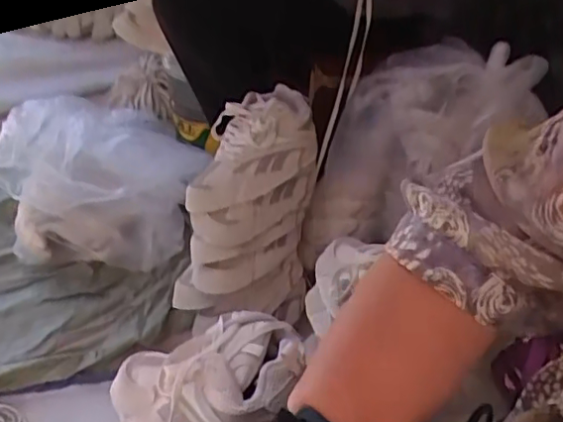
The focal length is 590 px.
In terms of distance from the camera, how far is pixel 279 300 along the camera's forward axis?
0.939 metres

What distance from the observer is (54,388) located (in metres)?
0.903

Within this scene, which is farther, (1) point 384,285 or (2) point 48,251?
(2) point 48,251

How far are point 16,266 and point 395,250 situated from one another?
0.937 meters

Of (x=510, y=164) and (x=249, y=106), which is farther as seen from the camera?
(x=249, y=106)

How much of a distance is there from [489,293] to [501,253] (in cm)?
3.0

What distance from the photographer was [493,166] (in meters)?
0.283

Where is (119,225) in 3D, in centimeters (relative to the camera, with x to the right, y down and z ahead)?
(-28.1, 2.5, 104.0)

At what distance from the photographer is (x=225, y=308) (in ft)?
2.844

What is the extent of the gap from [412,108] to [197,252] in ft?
1.496

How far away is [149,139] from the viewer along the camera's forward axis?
44.54 inches

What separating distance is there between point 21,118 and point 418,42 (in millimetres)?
857

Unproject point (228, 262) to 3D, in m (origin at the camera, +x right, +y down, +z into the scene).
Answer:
(-0.074, 0.072, 0.837)

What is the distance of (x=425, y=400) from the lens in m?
0.306

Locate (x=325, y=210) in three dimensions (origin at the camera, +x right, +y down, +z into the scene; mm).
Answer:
(75, -1, 1010)

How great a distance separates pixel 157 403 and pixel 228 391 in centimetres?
10.4

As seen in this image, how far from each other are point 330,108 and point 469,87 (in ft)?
0.937

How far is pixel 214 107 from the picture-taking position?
1183 millimetres

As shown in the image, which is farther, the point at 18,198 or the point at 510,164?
the point at 18,198

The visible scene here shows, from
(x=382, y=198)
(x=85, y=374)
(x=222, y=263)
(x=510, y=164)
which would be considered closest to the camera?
(x=510, y=164)

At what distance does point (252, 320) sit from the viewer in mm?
589

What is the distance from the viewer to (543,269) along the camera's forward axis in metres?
0.269

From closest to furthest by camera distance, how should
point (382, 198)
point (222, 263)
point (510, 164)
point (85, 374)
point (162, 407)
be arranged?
point (510, 164) < point (162, 407) < point (222, 263) < point (85, 374) < point (382, 198)
